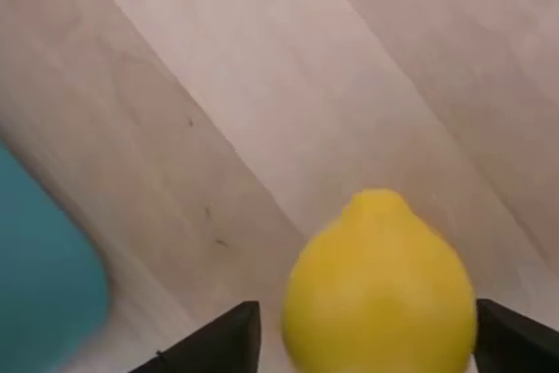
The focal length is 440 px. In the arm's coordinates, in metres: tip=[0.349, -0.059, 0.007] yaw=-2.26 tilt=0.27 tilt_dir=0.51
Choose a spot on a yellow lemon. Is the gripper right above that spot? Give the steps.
Yellow lemon: pixel (378, 311)
Going straight down, the gripper lands at: (364, 317)
Gap right in the image ≈ 0.006 m
Gap up in the image ≈ 0.010 m
Image right, in the arm's axes = (cos(yaw), sin(yaw)) = (cos(-2.26), sin(-2.26)) = (-0.636, -0.772)
Image up, in the arm's axes = (-sin(yaw), cos(yaw)) = (0.772, -0.636)
Move = gap right × image right + gap up × image up = 0.006 × (-0.636, -0.772) + 0.010 × (0.772, -0.636) = (0.004, -0.011) m
Target = tip + move = (0.349, -0.059) + (0.004, -0.011) = (0.353, -0.070) m
Length of the move = √(0.004² + (-0.011)²) = 0.012 m
Lined up (within 0.02 m)? 0.012 < 0.02, so yes
